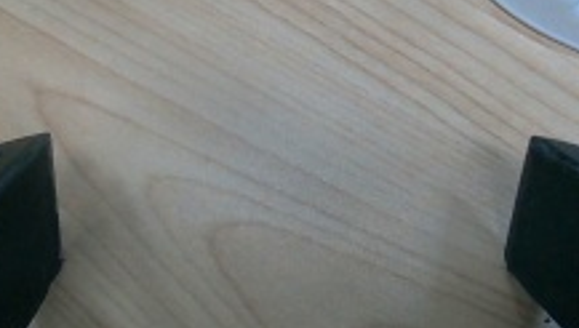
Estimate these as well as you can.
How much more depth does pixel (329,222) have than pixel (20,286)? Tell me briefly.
Roughly 32 mm farther from the camera.

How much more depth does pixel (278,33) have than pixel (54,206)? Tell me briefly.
Roughly 38 mm farther from the camera.

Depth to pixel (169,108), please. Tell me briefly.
Maybe 113 mm.

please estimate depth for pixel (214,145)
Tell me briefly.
Estimated at 111 mm.

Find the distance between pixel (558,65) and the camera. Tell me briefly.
Estimated at 126 mm.

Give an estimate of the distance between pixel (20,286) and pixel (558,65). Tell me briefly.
That's roughly 111 mm.

